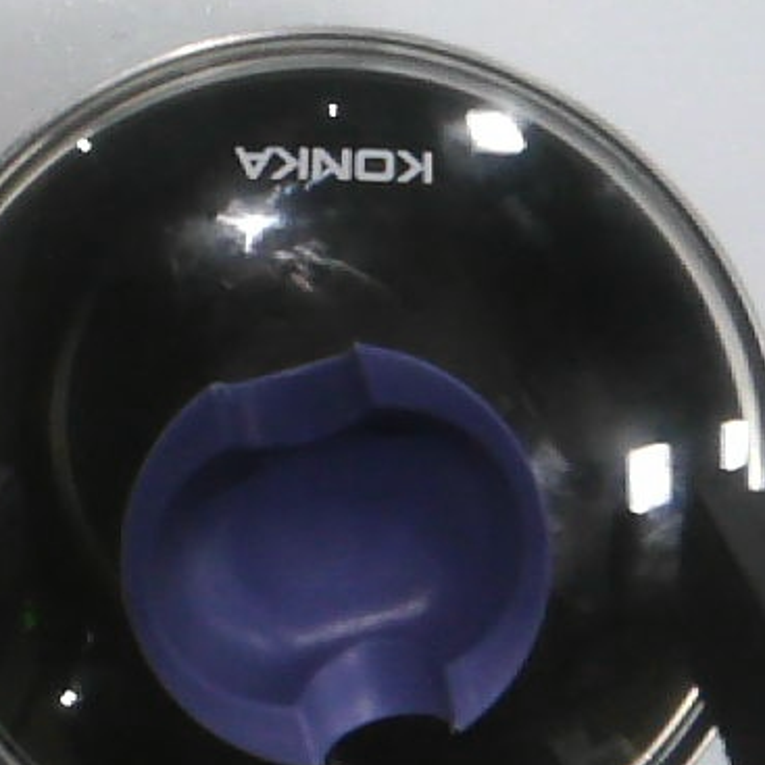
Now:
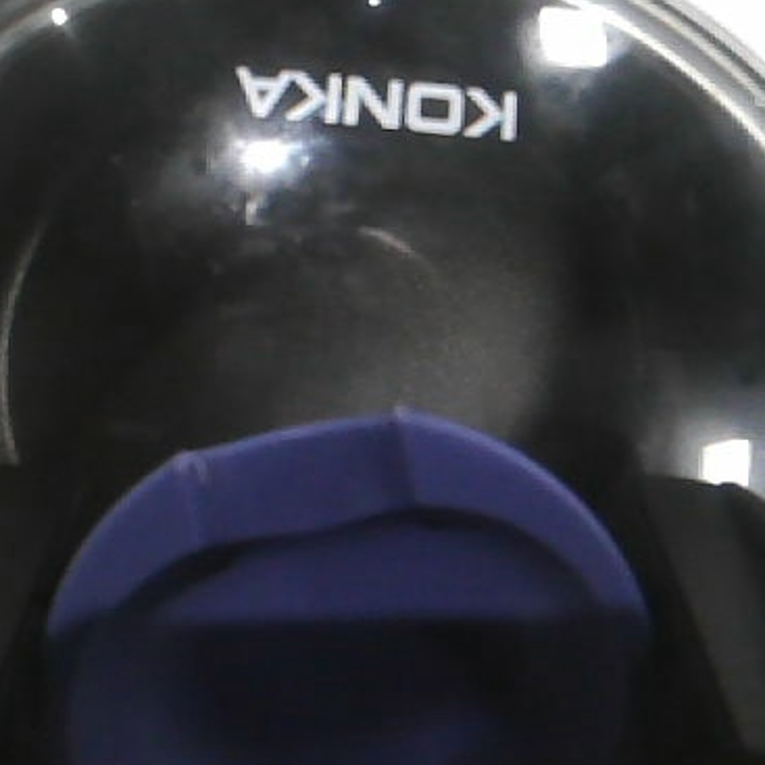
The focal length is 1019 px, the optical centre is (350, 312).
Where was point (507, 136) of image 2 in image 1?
[427, 181]
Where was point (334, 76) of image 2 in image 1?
[303, 148]
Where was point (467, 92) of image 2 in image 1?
[397, 153]
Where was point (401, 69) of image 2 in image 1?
[350, 140]
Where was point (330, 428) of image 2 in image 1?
[313, 361]
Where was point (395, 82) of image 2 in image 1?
[346, 149]
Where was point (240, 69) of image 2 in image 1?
[237, 148]
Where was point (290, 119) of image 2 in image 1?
[274, 179]
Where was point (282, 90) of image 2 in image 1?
[267, 160]
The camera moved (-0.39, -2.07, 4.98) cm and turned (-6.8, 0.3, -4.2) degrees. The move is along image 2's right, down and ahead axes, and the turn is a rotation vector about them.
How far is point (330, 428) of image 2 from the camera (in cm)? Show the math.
In image 1: (313, 361)
Lens distortion: small
Without the rotation = (313, 361) rotated by (6.8, -0.3, 4.2) degrees = (309, 237)
Disparity in y = 237 - 428 = -191 px
Pixels from centre = 237 - 312 = -75 px
Depth = (focal length * move down - pixels from centre * move ahead) / disparity = (1019 * (-2.07) - (-75) * 4.98) / (-191) = (-2109.33 - (-373.5)) / (-191) = -1735.83 / (-191) = 9.1 cm
